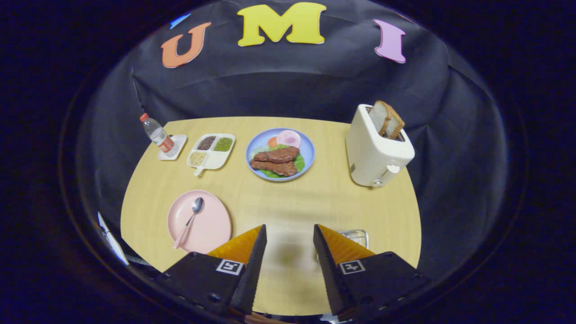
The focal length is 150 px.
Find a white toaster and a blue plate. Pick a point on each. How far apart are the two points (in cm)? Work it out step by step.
White toaster: at (380, 154), depth ≈ 26.5 cm
Blue plate: at (258, 142), depth ≈ 46.3 cm
Gap in the image plane ≈ 30.3 cm
Depth gap = 46.3 - 26.5 = 19.8 cm
Distance = √(gap in the image plane² + depth gap²) = √(30.3² + 19.8²) = 36.2 cm
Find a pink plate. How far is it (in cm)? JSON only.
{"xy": [209, 231], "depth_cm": 28.6}
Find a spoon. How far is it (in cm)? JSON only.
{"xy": [199, 203], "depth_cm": 32.3}
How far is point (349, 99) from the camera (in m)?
0.571
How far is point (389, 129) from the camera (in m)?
0.308
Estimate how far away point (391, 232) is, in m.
0.278
